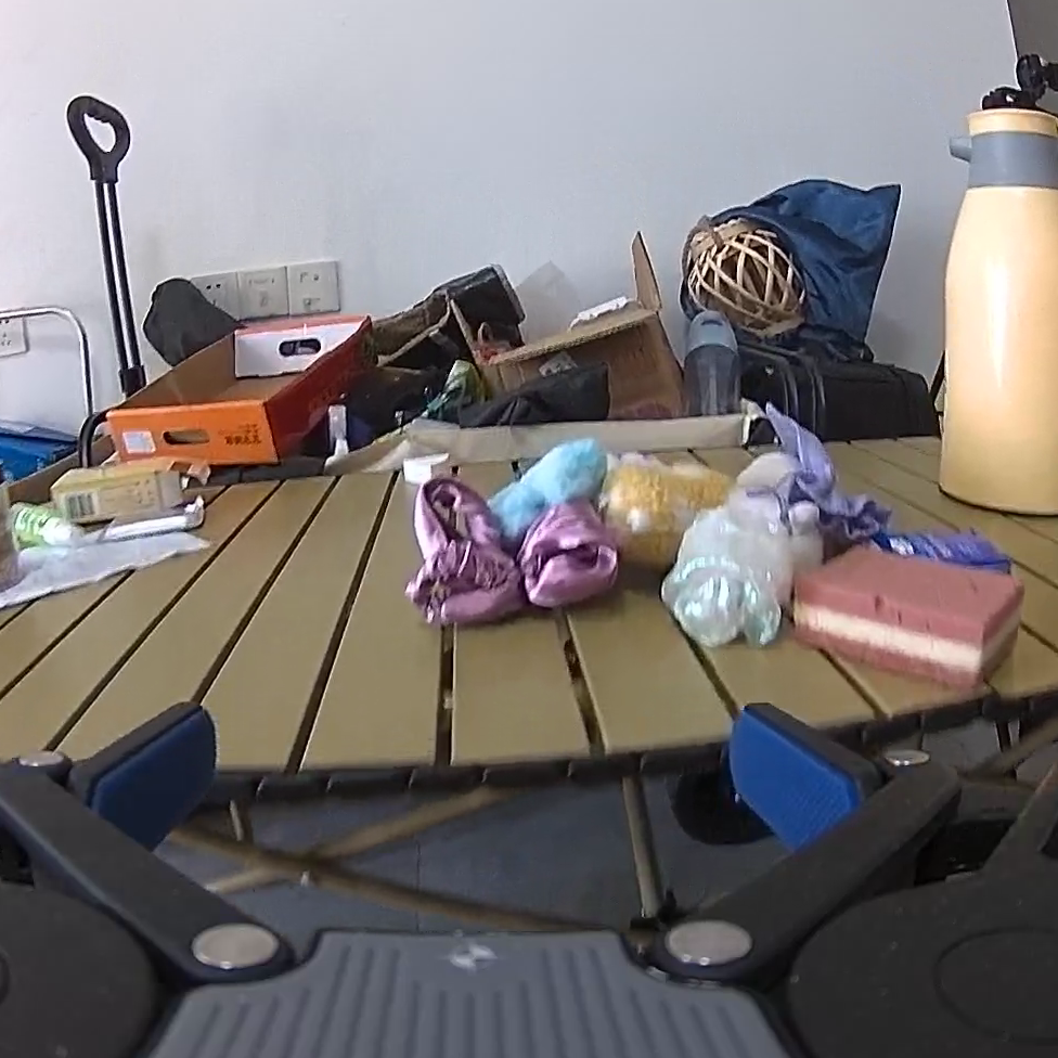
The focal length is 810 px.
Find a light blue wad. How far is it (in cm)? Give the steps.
Location: (547, 480)
Opposite edges: (495, 519), (605, 454)
Span in pixels = √((605 - 495)² + (519 - 454)²) = 128 px
True span ≈ 7.6 cm
Depth = focal length × true span / span in pixels = 810 × 7.6 / 128 = 48.1 cm
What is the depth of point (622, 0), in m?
1.214
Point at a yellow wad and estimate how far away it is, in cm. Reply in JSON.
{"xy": [659, 498], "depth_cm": 44.0}
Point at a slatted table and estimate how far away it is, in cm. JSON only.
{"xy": [286, 642], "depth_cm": 42.9}
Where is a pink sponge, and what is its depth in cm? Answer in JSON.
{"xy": [905, 616], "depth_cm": 32.1}
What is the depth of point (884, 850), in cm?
7.2
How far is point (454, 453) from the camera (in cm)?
86.9
